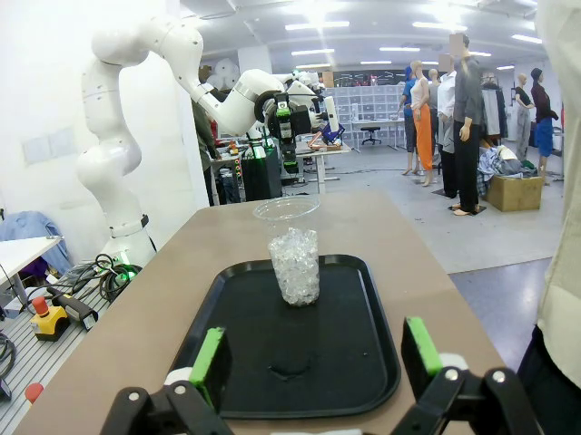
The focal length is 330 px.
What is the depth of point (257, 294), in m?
0.519
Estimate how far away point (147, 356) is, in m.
0.394
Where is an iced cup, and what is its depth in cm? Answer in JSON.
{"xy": [292, 249], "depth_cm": 43.0}
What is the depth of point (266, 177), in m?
2.964
